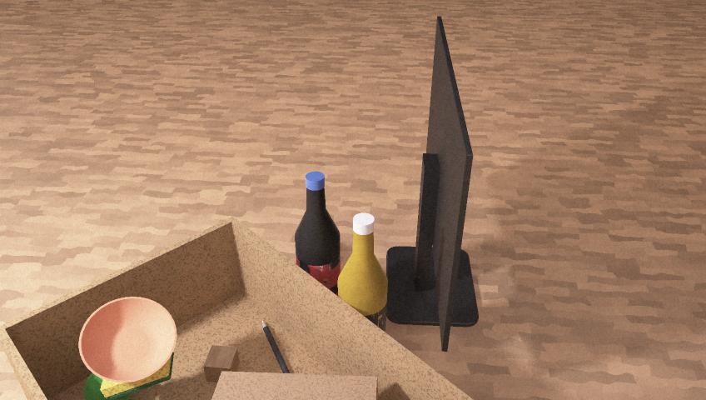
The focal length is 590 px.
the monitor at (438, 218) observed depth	99.4 cm
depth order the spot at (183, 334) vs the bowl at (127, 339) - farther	The spot at (183, 334)
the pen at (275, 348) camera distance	101.2 cm
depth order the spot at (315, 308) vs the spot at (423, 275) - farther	The spot at (423, 275)
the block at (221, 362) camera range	95.4 cm
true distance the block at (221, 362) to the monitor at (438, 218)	42.5 cm
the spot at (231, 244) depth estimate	107.3 cm
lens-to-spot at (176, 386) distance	96.0 cm
